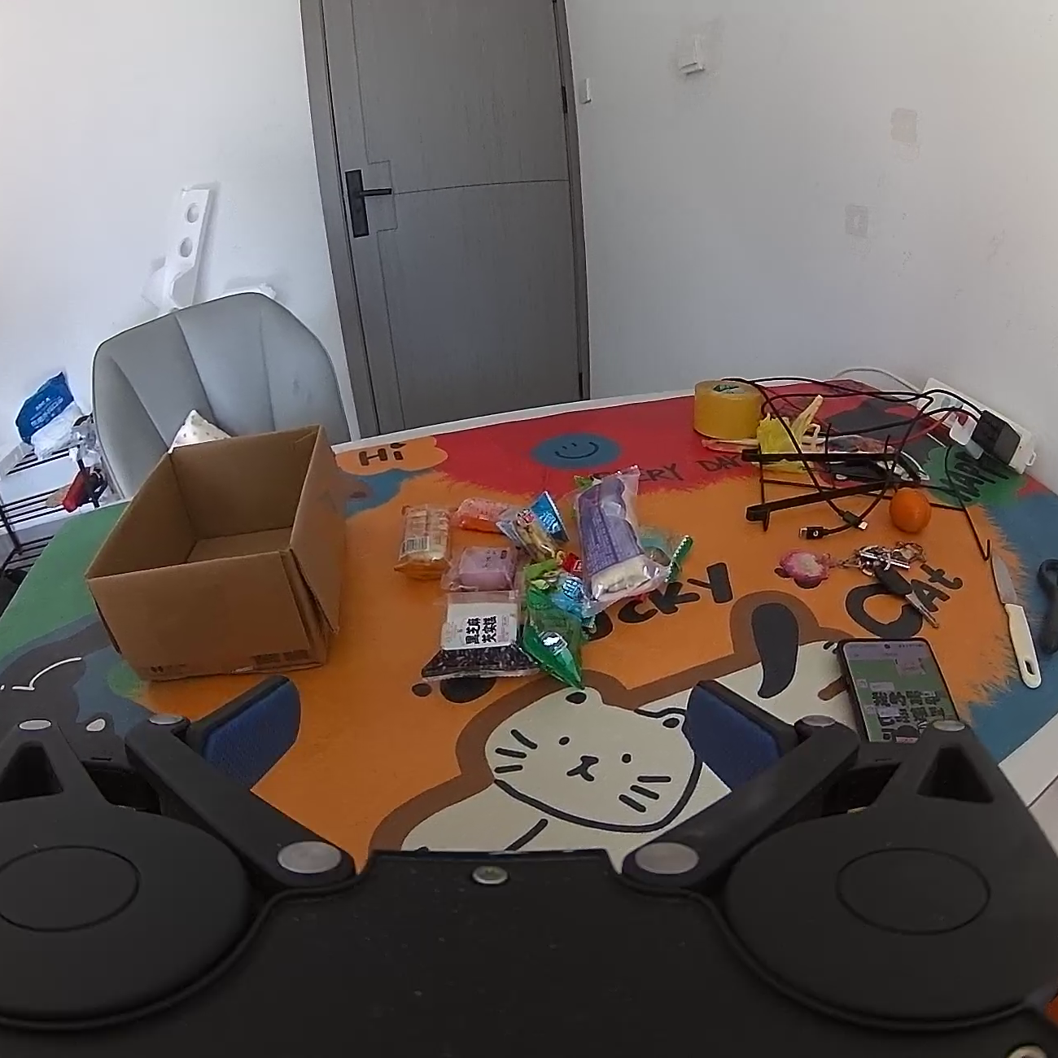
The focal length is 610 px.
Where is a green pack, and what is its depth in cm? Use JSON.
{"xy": [554, 644], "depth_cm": 36.6}
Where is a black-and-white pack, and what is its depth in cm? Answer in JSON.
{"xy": [478, 640], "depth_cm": 37.5}
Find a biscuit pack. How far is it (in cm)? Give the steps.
Pixel: (426, 542)
Edge pixels: (400, 538), (449, 546)
Apparent span = √((449 - 400)² + (546 - 538)²) = 50 px
Real span ≈ 4.2 cm
Depth = focal length × real span / apparent span = 610 × 4.2 / 50 = 51.2 cm
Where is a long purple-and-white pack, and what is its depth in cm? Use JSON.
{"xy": [609, 538], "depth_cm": 42.4}
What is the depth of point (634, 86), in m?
1.300
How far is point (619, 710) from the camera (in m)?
0.355
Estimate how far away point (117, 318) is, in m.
1.751
